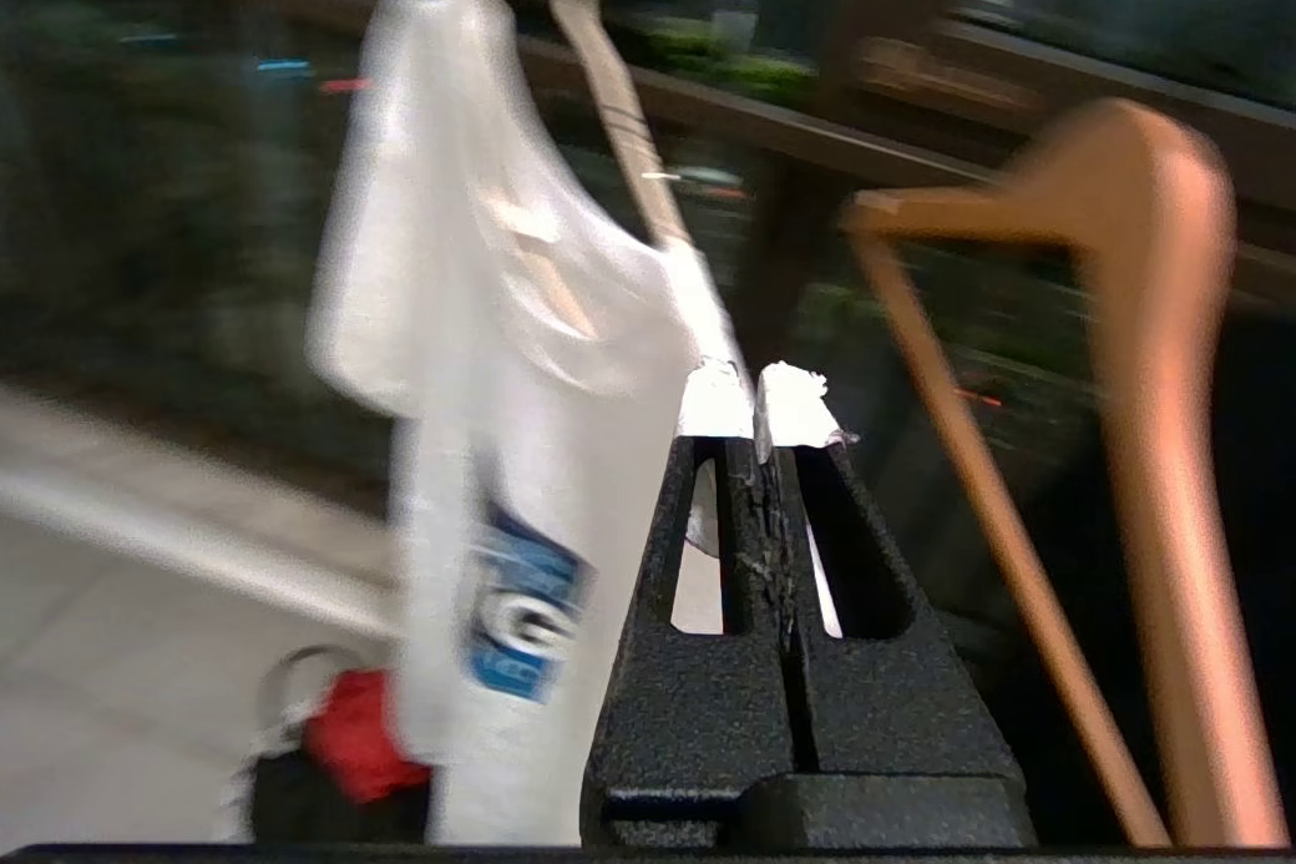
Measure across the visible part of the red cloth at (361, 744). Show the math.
Actual span ~ 15.1 cm
Edge pixels: (334, 684), (385, 795)
Apparent span = sqrt((385 - 334)**2 + (795 - 684)**2) = 122 px
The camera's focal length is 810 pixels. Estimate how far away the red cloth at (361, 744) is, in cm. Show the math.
Distance = focal length * actual span / apparent span = 810 * 15.1 / 122 = 100.3 cm
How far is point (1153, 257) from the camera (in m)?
0.243
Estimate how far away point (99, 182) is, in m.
1.150
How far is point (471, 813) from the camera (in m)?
0.519
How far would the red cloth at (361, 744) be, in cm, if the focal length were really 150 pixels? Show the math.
Distance = focal length * actual span / apparent span = 150 * 15.1 / 122 = 18.6 cm
